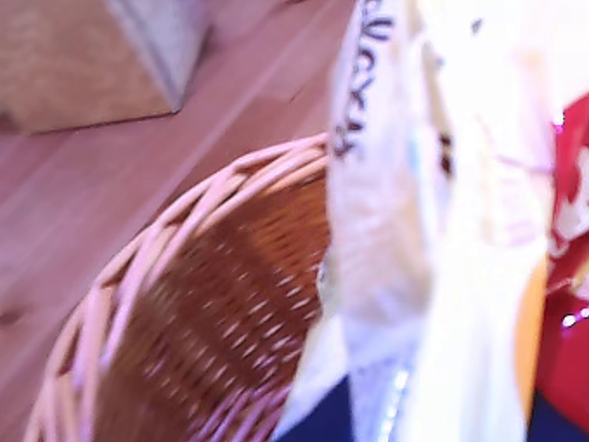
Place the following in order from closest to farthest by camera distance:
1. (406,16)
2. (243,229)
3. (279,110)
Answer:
(406,16), (243,229), (279,110)

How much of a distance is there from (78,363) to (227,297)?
6.0 centimetres

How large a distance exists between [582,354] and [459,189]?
2.31 inches

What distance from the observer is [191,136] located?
48.5cm

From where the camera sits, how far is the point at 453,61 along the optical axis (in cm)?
9.4

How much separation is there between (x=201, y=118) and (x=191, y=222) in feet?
0.808

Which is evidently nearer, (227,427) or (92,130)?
(227,427)

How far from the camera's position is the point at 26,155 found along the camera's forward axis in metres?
0.529

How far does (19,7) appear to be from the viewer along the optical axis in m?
0.457

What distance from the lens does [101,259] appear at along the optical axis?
0.438 metres

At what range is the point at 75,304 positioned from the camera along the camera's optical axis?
1.379 feet

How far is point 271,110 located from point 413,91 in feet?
1.273

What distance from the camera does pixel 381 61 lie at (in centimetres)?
9.4

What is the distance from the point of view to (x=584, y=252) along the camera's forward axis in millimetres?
135

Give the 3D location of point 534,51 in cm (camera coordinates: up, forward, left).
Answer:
(2.4, 10.4, -3.3)

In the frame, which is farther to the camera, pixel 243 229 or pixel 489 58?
pixel 243 229

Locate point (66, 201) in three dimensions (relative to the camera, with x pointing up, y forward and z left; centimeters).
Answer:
(1.2, 48.1, 13.1)
